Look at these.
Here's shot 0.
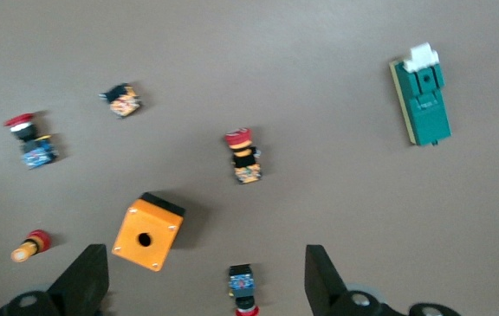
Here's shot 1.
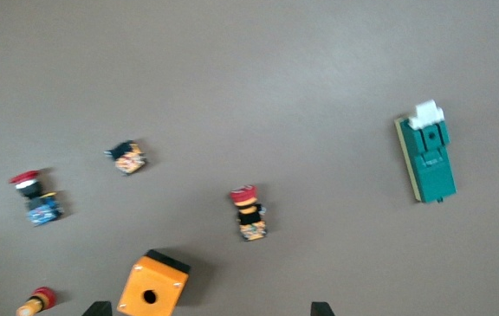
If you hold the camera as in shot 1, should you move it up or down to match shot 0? down
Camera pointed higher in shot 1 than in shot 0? yes
